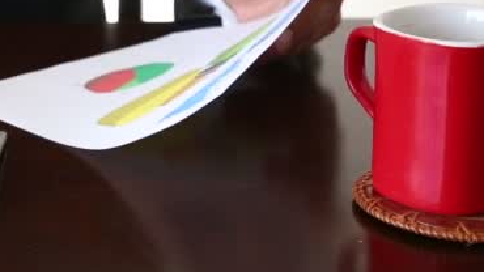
**Question:** What is the distance between the camera and the mug handle? (in inches) Answer in JSON.
**Answer:** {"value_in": 31.9}

